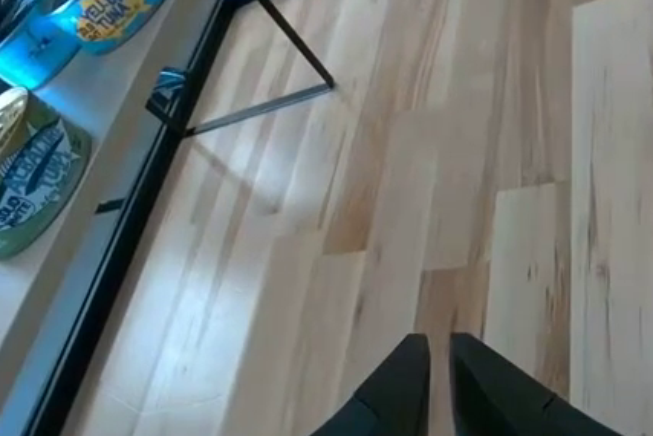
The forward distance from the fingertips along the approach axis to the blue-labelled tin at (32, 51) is 267mm.
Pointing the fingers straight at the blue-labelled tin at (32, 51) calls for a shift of 260mm left and 83mm up.
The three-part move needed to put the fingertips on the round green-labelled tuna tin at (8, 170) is 186mm left, 23mm up and 126mm forward.
